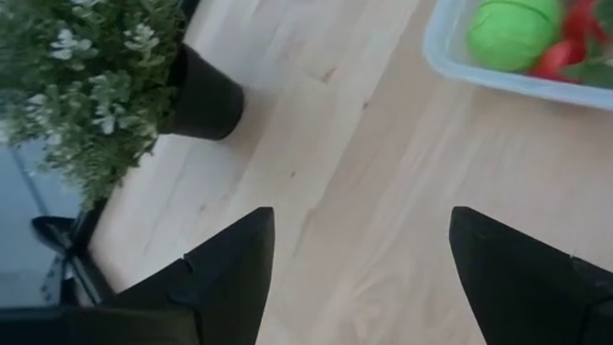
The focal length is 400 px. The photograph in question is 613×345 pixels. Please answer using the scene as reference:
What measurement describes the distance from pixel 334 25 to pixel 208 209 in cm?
21.3

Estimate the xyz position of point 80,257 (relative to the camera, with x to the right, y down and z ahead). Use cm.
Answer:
(-27.8, 10.4, 50.5)

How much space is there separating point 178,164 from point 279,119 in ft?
0.48

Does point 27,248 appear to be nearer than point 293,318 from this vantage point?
No

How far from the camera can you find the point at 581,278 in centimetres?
6.3

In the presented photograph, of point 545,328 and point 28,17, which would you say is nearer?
point 545,328

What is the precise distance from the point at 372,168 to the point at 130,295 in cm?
24.2

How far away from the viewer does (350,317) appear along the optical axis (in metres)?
0.28

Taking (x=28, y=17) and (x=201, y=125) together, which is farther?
(x=201, y=125)

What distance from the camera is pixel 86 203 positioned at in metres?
0.31

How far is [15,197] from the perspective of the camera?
2.96m

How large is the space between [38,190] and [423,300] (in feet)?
10.21

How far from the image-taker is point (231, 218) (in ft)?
1.23

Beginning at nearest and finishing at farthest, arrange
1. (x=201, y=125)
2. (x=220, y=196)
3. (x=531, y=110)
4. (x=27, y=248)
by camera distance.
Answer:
(x=531, y=110), (x=201, y=125), (x=220, y=196), (x=27, y=248)

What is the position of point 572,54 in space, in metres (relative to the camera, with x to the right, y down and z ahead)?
(0.140, -0.062, 0.197)

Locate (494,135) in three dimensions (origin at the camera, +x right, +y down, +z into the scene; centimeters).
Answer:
(11.9, -2.4, 24.2)

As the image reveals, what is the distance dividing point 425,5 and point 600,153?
16.2 cm

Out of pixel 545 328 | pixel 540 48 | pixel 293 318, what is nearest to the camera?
pixel 545 328

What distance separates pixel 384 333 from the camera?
26.1 centimetres

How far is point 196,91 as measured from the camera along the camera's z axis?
1.111ft

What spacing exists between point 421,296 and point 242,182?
195 millimetres

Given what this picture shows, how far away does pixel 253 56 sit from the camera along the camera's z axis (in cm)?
40.5

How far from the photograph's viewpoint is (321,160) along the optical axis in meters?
0.32
